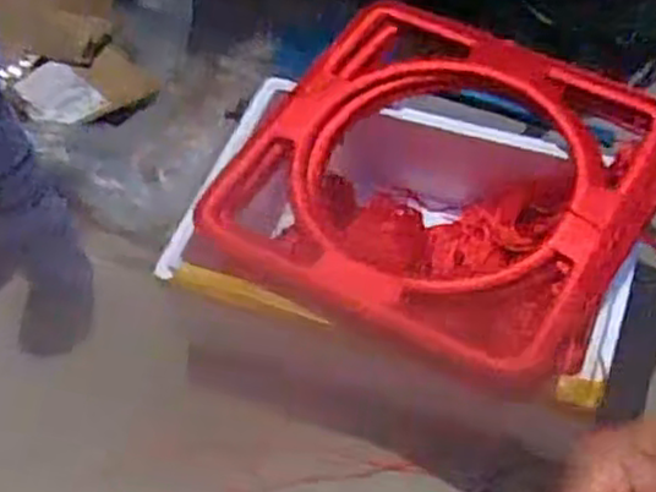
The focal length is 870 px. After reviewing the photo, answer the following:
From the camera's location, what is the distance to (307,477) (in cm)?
81.9

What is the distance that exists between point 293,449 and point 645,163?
1.397ft

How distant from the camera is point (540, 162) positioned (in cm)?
82.6

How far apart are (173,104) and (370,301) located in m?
0.41

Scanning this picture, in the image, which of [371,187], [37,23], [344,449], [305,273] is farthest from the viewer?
[37,23]

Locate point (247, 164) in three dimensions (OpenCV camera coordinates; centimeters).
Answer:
(-7.4, -7.6, 82.1)

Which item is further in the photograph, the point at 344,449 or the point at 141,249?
the point at 141,249

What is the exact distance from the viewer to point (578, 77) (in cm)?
83.6

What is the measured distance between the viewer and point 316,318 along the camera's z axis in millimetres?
747

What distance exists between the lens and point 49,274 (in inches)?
37.66

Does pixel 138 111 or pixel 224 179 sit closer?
pixel 224 179

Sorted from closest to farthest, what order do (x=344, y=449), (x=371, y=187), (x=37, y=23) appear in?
(x=344, y=449)
(x=371, y=187)
(x=37, y=23)

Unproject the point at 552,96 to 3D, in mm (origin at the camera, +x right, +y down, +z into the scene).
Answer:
(215, -144, 821)

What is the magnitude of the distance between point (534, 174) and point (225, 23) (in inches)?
21.10

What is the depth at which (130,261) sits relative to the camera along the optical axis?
3.166 feet

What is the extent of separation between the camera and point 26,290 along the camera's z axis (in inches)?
37.27

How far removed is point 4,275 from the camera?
95.1cm

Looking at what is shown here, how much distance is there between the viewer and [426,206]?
3.014 feet

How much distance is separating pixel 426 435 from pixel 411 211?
0.23m

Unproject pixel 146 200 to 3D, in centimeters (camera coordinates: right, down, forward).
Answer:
(-18.9, -4.8, 92.5)

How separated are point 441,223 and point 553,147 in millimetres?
150

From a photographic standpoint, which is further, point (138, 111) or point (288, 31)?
point (288, 31)

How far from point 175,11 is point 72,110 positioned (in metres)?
0.25
